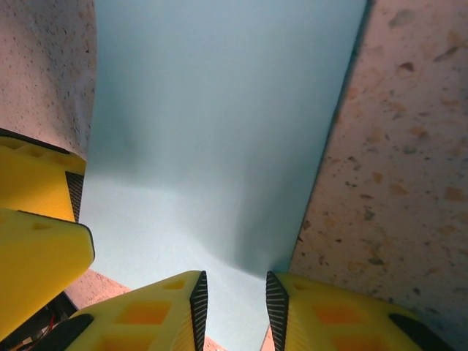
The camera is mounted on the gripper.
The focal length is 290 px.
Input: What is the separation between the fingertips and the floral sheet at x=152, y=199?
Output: I don't see the floral sheet anywhere in the frame.
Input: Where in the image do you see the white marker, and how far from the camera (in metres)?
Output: I can't find the white marker in this picture.
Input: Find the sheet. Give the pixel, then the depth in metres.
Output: x=219, y=131, 0.086 metres
